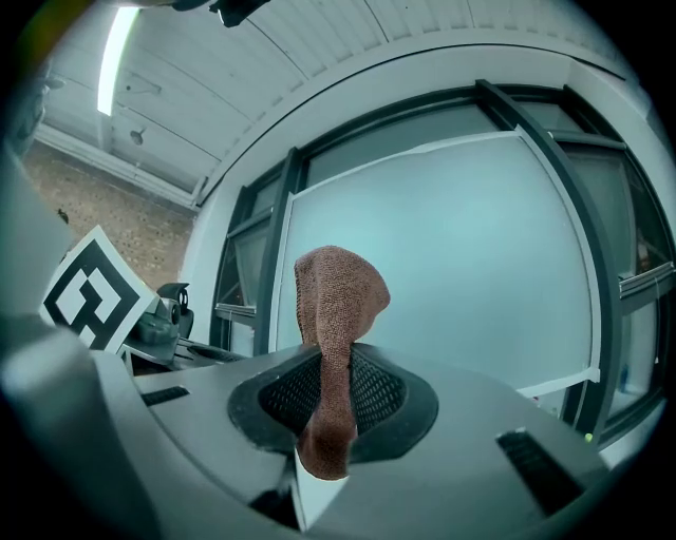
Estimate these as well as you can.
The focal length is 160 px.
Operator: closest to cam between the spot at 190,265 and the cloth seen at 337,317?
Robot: the cloth seen at 337,317
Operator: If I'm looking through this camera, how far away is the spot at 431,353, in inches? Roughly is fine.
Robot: about 20in
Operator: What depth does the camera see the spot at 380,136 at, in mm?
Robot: about 1005mm
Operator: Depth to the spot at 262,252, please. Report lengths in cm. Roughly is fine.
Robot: about 134cm
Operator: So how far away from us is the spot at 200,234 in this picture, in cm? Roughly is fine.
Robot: about 146cm
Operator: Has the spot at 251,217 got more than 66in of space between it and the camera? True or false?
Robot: false
